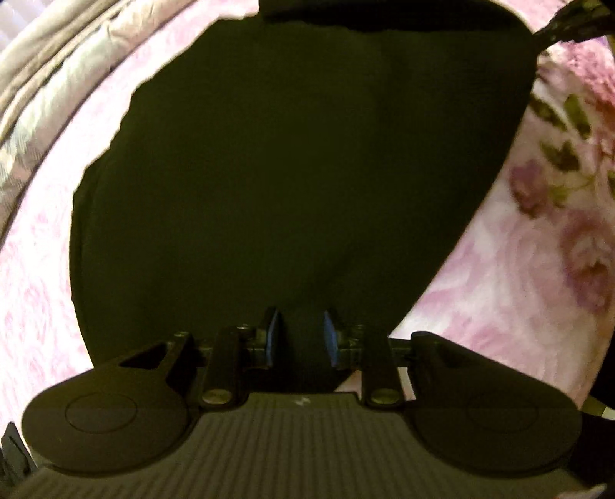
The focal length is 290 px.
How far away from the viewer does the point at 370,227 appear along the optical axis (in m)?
0.162

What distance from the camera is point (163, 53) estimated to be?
30.7cm

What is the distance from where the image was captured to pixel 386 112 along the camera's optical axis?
0.558ft

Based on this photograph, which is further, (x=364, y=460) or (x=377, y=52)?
(x=377, y=52)

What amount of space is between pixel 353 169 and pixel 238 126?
0.326 feet

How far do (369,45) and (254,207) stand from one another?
6.60 inches

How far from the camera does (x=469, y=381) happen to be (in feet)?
0.208

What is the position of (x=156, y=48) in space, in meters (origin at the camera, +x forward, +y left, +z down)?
(0.318, 0.239, -0.323)

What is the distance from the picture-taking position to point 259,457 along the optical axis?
0.149ft

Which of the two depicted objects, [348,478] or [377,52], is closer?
[348,478]

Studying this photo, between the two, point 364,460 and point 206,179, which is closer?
point 364,460

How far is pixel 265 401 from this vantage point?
6.4 centimetres

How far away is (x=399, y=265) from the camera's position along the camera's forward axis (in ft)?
0.529

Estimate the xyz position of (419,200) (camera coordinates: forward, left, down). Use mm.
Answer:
(159, -67, -30)

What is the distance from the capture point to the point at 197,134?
8.15 inches

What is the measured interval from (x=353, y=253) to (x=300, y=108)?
0.113 m

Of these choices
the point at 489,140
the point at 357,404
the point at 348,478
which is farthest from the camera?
the point at 489,140

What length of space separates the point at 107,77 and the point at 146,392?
0.516 metres

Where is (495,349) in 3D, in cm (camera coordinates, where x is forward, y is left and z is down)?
(14.7, -12.2, 6.4)

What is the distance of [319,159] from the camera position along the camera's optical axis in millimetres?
176

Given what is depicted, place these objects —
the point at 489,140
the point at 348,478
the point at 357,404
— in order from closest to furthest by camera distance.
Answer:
the point at 348,478 < the point at 357,404 < the point at 489,140

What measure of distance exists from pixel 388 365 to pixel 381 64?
0.679 ft

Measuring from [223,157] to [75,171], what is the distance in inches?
10.32
